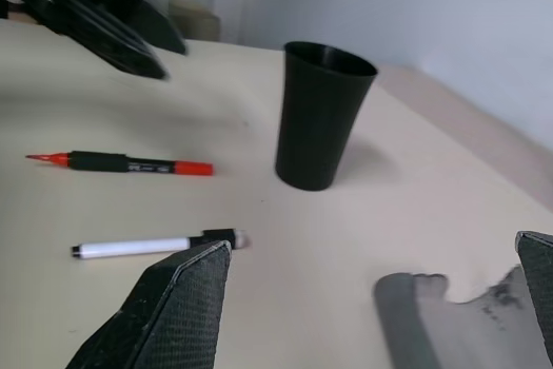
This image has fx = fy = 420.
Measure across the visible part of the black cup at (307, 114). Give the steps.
Actual size: about 12.3 cm
Endpoints: (282, 178), (335, 48)
Size in pixels = sqrt((335 - 282)^2 + (178 - 48)^2) = 140 px
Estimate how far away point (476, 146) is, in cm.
59.5
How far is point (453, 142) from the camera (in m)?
0.58
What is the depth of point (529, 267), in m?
0.10
